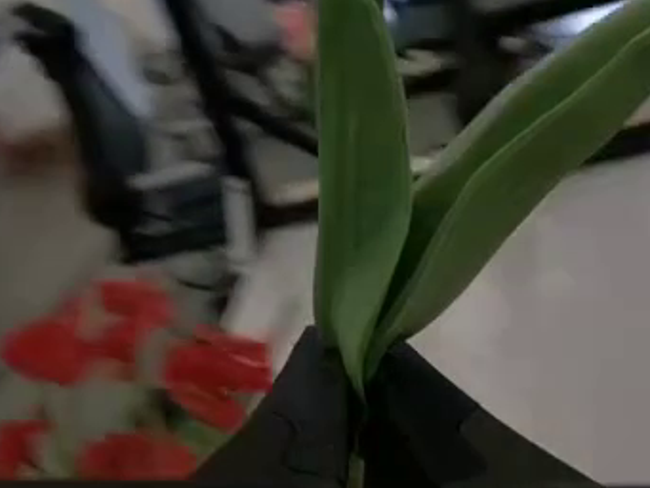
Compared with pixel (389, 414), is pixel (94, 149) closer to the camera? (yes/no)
no
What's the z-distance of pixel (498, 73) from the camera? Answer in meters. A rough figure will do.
0.82 metres
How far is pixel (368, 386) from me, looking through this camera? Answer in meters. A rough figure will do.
0.08 metres
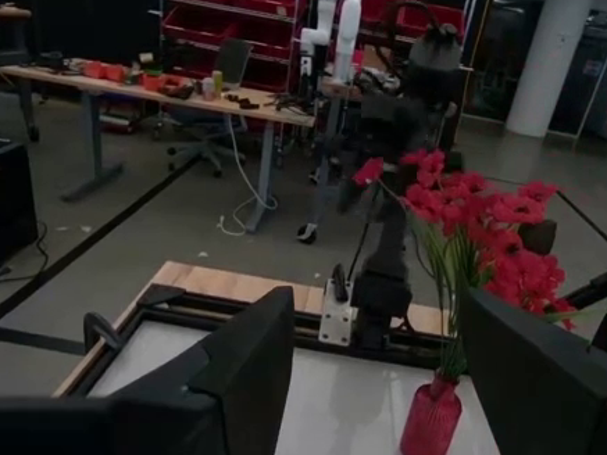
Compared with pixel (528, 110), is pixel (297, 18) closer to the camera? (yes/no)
yes
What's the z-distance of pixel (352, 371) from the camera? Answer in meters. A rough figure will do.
0.69 metres
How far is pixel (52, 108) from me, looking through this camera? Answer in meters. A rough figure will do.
4.90 metres
